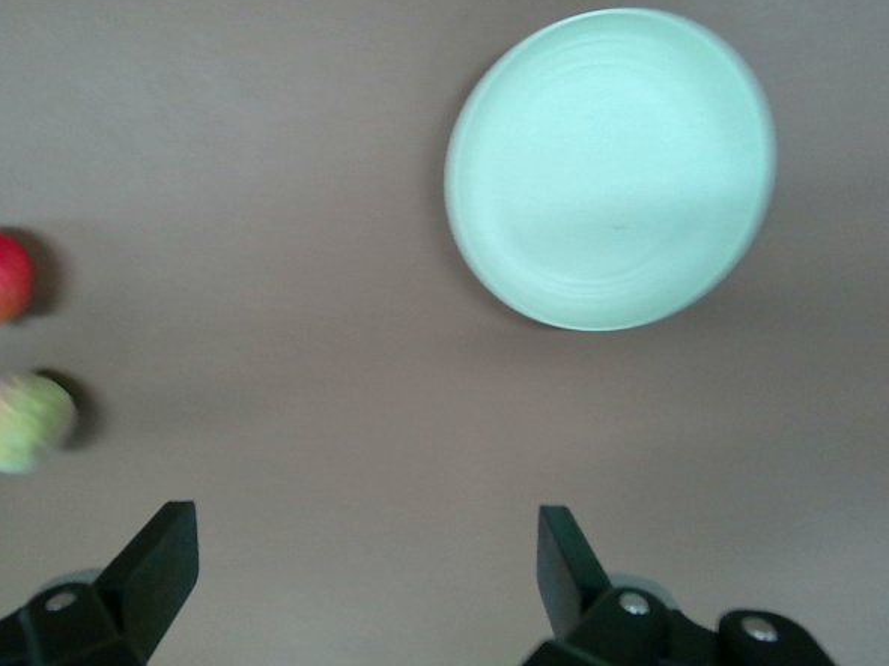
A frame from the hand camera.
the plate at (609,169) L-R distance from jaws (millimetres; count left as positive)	-161
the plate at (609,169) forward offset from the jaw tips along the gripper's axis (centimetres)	28.3
